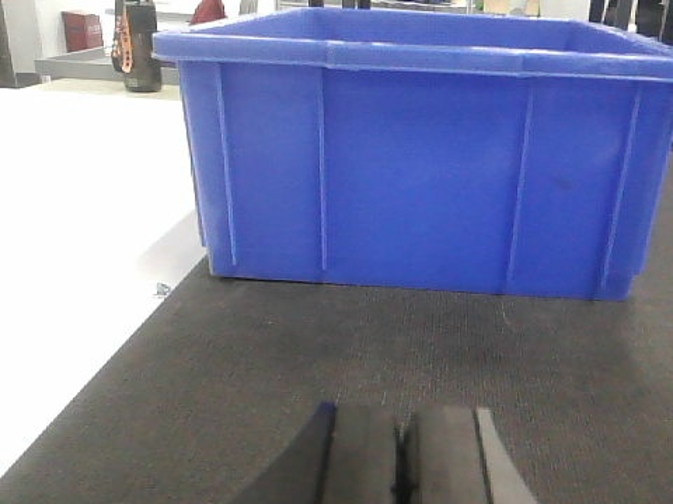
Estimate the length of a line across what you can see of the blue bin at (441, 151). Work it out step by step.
Physical span ≈ 32.8 cm
Endpoints: (186, 136), (666, 165)
Span in the image = √((666 - 186)² + (165 - 136)²) = 481 px
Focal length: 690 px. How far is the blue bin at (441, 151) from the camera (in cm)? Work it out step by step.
Distance = focal length × physical span / span in the image = 690 × 32.8 / 481 = 47.1 cm
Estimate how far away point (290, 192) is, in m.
0.487
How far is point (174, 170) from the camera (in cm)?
89.5
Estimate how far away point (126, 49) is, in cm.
142.7
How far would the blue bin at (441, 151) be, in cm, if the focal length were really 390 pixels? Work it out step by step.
Distance = focal length × physical span / span in the image = 390 × 32.8 / 481 = 26.6 cm
